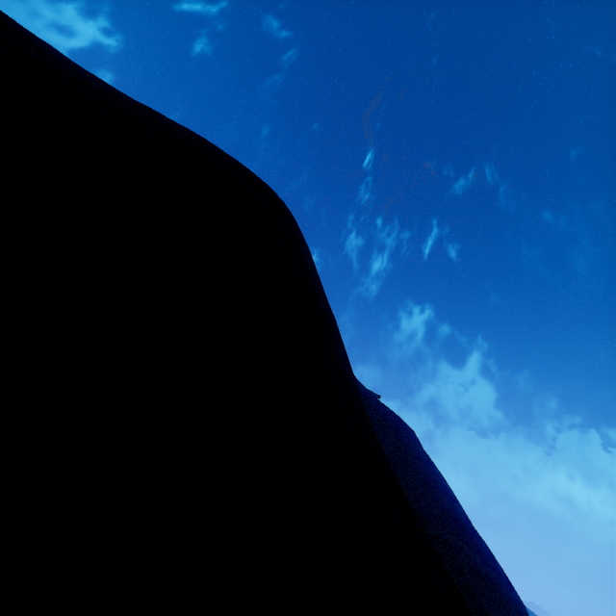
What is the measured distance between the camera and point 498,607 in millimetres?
12148

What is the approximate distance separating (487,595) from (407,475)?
5.56 meters

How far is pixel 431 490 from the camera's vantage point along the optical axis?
688 inches

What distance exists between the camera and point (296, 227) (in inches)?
119

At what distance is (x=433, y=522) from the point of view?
15258mm

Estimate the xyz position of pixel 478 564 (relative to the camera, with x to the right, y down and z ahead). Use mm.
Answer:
(7358, 11048, 13266)

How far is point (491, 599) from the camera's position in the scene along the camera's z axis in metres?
12.3

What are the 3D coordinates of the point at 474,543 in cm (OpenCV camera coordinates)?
(832, 1179, 1543)

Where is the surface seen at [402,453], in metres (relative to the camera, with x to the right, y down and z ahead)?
(5.64, 8.67, 18.31)

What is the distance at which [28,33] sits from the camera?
203 centimetres

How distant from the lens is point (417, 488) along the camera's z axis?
662 inches

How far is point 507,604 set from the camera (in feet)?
41.9

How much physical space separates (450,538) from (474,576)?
4.96 ft

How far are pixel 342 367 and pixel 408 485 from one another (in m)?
17.9

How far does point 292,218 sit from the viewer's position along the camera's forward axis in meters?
3.02
